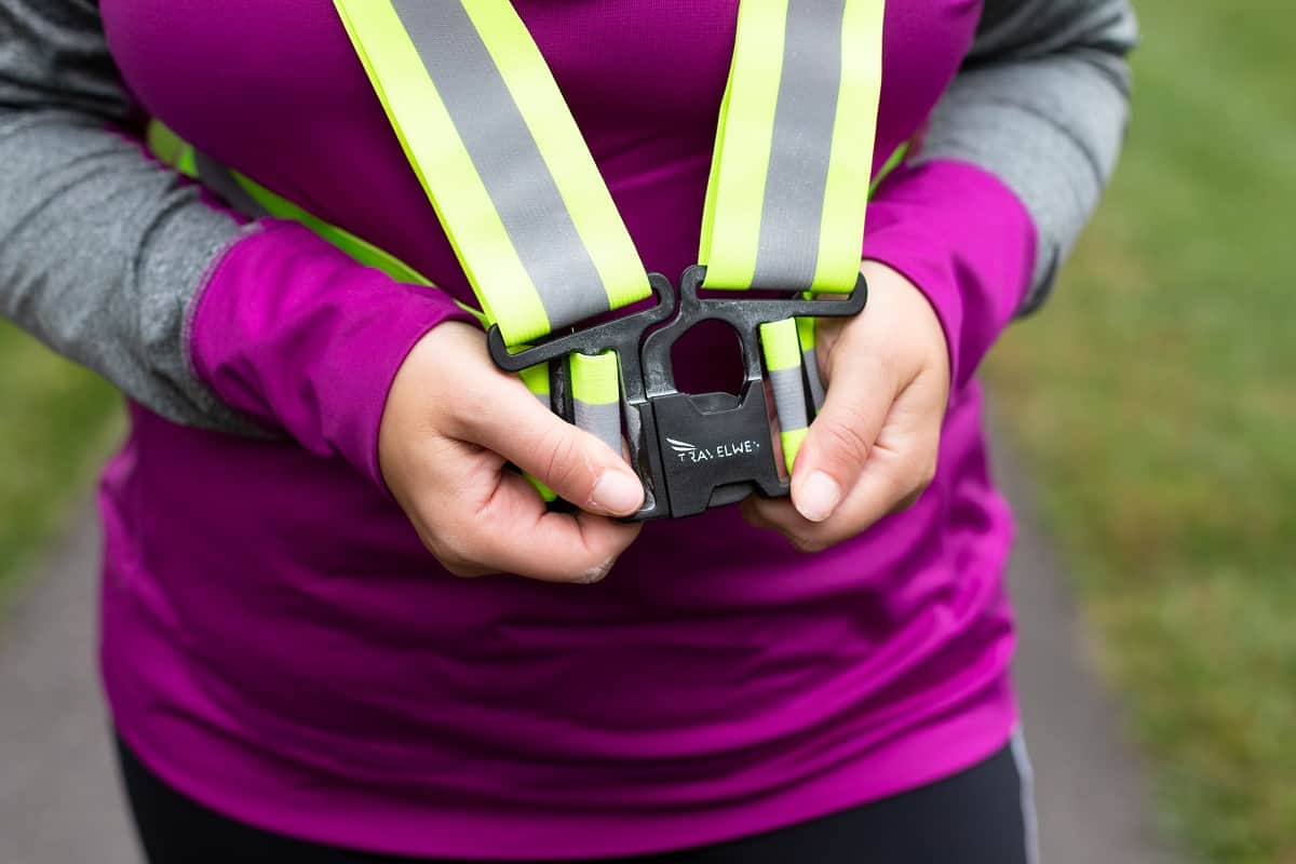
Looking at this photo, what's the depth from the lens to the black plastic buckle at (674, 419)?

0.800 m

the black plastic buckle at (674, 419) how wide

0.098 m

